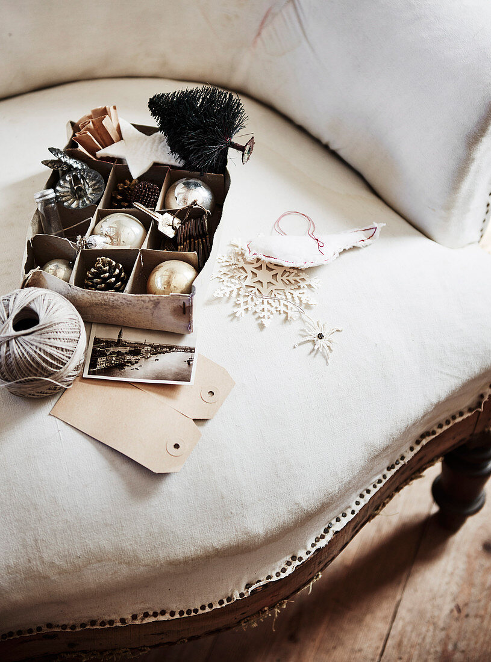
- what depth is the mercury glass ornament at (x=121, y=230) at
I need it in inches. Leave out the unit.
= 23.7
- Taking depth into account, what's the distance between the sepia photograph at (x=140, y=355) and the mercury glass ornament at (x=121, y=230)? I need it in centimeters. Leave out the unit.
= 11.6
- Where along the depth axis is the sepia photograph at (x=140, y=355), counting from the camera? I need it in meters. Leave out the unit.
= 0.563
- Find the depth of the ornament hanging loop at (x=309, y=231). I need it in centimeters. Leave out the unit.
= 65.4
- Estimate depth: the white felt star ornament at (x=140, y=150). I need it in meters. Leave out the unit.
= 0.663
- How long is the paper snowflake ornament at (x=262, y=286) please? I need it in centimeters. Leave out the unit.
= 9.4
